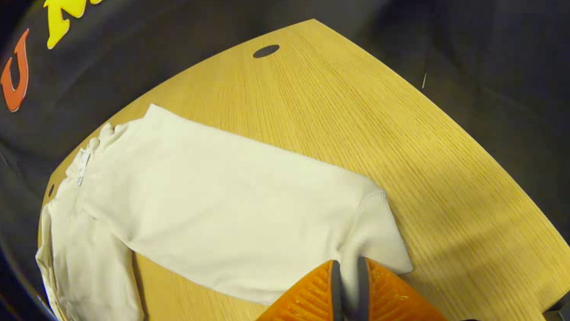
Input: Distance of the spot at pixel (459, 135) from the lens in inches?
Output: 6.5in
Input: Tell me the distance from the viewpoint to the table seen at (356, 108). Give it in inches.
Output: 9.2in
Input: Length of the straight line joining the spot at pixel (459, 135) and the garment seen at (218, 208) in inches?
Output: 8.6in
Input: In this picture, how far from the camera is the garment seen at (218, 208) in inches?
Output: 8.2in
